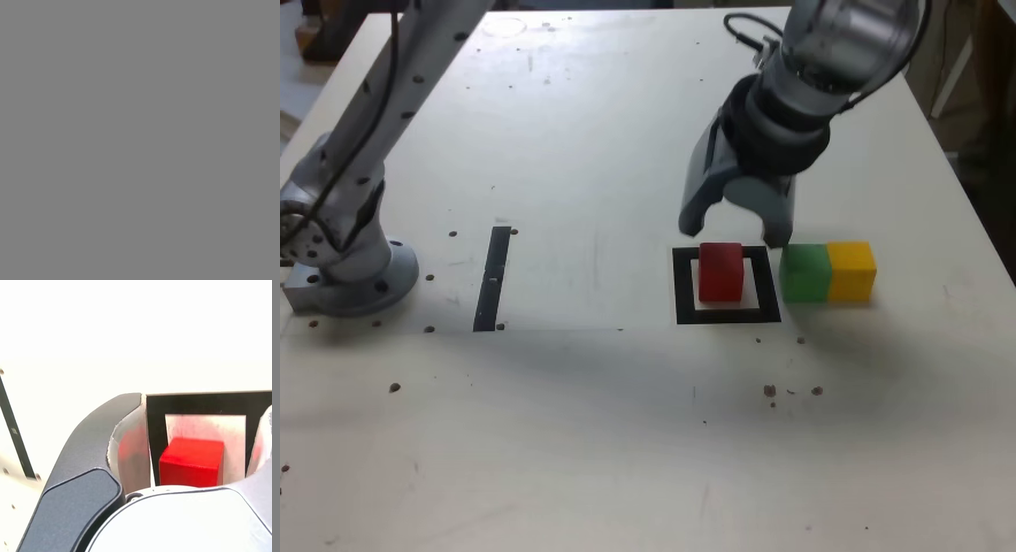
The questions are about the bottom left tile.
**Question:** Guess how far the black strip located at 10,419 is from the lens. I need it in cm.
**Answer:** 28.0 cm.

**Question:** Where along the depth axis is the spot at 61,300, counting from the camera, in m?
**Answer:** 0.194 m.

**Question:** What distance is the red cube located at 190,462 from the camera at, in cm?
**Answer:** 15.3 cm.

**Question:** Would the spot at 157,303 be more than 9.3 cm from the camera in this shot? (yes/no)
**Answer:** Yes.

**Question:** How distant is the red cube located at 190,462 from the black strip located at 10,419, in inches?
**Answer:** 9.0 in.

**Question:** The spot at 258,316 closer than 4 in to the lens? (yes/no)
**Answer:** No.

